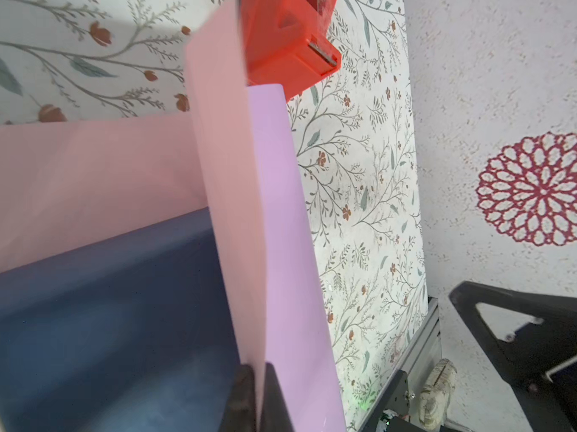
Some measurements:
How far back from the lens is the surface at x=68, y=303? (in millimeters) approximately 78 mm
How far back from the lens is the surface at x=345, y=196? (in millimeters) approximately 356 mm
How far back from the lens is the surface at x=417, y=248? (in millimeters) approximately 549 mm
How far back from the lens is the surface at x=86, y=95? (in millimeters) approximately 145 mm
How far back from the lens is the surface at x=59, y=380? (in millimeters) approximately 77 mm
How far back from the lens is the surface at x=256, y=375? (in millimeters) approximately 84 mm
